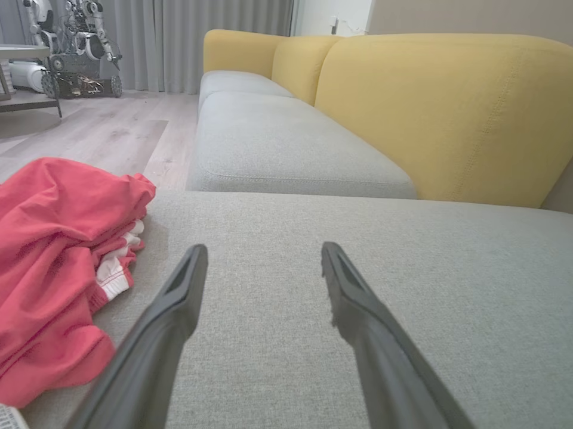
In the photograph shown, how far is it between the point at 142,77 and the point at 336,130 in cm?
311.2

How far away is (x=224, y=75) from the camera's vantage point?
87.24 inches

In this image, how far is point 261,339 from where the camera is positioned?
22.9 cm

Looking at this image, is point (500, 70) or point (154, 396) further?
point (500, 70)

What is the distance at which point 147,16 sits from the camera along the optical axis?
2960 millimetres

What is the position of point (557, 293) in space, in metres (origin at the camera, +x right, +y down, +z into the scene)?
(0.303, 0.089, 0.333)

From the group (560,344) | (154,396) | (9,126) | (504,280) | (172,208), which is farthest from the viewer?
(9,126)

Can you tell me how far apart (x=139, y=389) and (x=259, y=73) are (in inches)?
114.91

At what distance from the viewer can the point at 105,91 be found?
2.704 meters

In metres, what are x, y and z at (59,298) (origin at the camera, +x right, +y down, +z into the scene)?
(-0.152, 0.056, 0.178)

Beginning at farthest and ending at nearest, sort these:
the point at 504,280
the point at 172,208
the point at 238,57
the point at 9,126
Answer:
1. the point at 238,57
2. the point at 9,126
3. the point at 172,208
4. the point at 504,280

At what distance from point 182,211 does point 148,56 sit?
352.5 cm

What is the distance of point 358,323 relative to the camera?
0.078 m

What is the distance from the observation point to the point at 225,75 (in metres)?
2.218

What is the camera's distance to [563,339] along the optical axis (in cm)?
27.5

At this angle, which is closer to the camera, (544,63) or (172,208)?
(172,208)

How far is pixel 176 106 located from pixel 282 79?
3.638 ft

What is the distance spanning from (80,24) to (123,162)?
2.182 metres

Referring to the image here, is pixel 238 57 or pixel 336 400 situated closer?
pixel 336 400

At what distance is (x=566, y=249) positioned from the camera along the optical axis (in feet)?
1.422

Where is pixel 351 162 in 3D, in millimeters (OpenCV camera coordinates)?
(161, -129, 742)

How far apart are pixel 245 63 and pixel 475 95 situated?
2.371 metres

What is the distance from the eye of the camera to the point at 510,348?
25.8 cm
